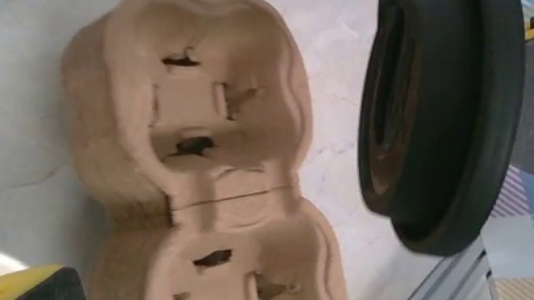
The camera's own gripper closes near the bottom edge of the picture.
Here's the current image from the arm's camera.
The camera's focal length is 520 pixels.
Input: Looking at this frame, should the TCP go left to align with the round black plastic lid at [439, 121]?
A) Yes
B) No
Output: B
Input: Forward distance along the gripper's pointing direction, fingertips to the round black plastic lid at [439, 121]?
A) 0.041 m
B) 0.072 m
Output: A
